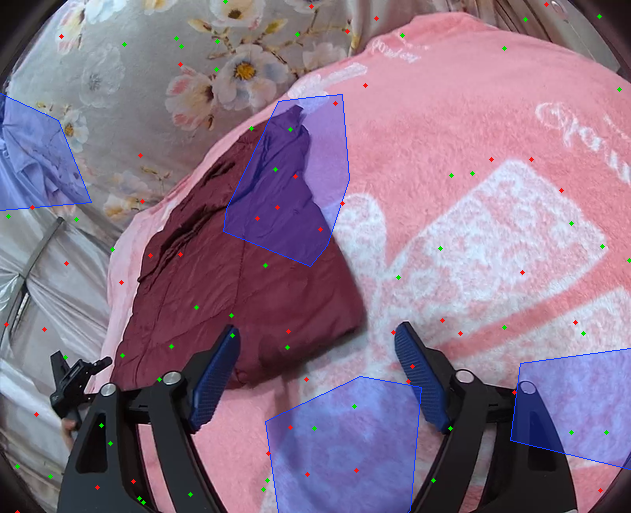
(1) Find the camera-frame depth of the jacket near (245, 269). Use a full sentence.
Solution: Measured from the camera, the jacket near (245, 269) is 8.7in away.
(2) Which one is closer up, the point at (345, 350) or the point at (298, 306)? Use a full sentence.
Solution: Measured from the camera, the closer of the point at (345, 350) and the point at (298, 306) is the point at (345, 350).
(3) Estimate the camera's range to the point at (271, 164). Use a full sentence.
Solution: Along the camera's viewing axis, the point at (271, 164) is 12.7in out.
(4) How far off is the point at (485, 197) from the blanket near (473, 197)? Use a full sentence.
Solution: The blanket near (473, 197) and the point at (485, 197) sit about 0.3in from each other.
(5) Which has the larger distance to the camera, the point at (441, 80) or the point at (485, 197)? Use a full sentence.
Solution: Of the pair the point at (441, 80) and the point at (485, 197), the one farther out is the point at (441, 80).
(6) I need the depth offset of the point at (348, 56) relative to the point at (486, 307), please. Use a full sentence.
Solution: The front-to-back separation from the point at (486, 307) back to the point at (348, 56) is 16.5in.
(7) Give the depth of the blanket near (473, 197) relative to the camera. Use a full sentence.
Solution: The blanket near (473, 197) has a depth from the camera of 5.1in.
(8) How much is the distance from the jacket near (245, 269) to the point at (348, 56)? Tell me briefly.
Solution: Straight-line distance, the jacket near (245, 269) to the point at (348, 56): 27.4in.
